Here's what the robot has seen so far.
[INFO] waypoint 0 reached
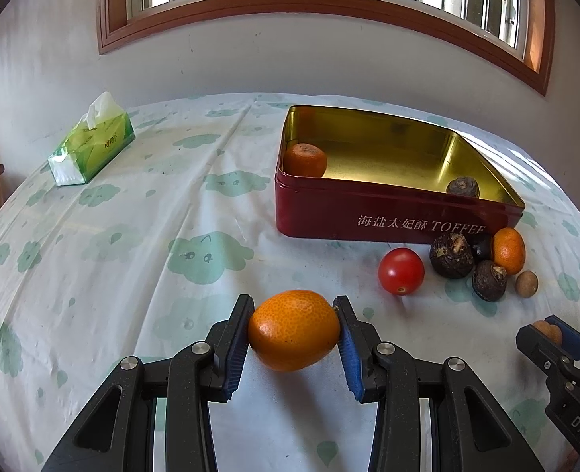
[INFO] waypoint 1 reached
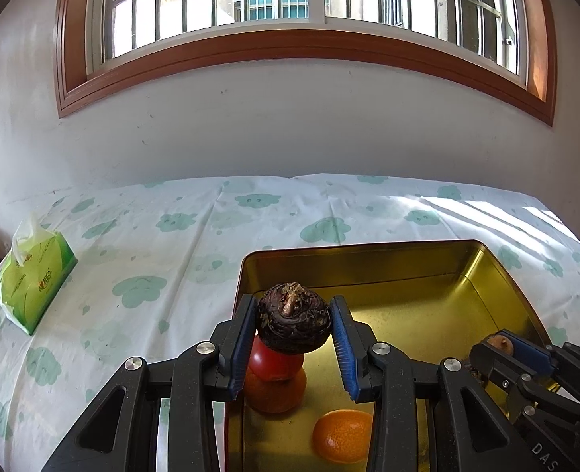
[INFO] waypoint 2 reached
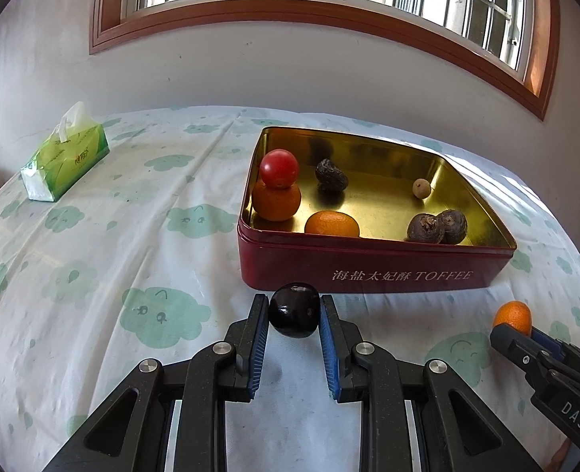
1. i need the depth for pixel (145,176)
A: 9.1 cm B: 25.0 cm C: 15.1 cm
B
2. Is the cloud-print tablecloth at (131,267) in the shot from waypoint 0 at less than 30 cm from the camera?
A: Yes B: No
A
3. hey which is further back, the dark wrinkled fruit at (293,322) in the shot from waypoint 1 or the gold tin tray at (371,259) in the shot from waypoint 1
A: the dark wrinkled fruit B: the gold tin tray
B
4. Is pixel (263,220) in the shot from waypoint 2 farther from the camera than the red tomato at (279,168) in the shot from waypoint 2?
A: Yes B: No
A
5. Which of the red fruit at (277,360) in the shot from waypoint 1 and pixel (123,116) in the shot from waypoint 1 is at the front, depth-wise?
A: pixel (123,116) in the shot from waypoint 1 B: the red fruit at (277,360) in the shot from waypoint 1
B
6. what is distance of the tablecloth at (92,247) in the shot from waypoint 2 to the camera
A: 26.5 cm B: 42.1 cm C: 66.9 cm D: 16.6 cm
D
